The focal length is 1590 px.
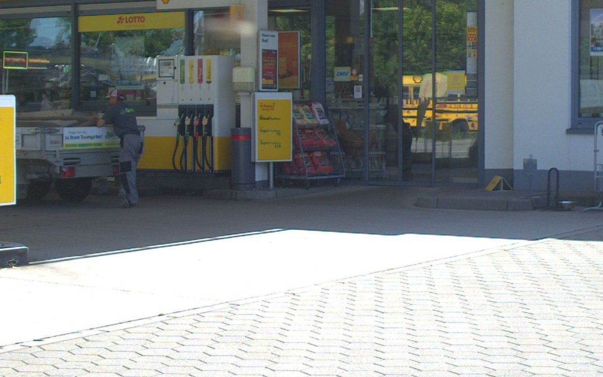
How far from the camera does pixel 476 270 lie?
13942 millimetres

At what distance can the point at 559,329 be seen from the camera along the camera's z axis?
10.6 meters

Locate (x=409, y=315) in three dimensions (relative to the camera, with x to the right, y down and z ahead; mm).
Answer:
(765, 890, 11291)

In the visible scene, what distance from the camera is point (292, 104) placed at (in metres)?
23.1

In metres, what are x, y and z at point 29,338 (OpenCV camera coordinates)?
(-1.78, 0.97, 10.37)

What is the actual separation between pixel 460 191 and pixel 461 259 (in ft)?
23.8

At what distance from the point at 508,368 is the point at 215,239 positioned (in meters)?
7.93

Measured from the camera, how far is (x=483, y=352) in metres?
9.68

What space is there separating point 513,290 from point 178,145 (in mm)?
11968

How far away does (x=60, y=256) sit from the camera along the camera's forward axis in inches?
597

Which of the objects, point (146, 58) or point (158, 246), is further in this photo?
point (146, 58)

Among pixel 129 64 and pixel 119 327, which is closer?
pixel 119 327

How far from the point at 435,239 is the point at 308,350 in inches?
273

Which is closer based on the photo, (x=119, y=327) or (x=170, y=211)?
(x=119, y=327)

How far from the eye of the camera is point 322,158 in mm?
23347

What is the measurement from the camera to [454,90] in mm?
27012

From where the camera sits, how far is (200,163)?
932 inches

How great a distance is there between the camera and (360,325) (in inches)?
426

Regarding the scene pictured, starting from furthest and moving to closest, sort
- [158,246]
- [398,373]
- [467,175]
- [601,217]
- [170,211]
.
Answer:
[467,175] > [170,211] > [601,217] > [158,246] > [398,373]

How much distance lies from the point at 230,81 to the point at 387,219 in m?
5.07

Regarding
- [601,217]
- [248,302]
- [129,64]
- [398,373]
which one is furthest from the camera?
[129,64]

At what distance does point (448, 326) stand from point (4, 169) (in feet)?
17.0

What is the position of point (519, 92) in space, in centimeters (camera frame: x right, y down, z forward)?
(305, -134, 2234)
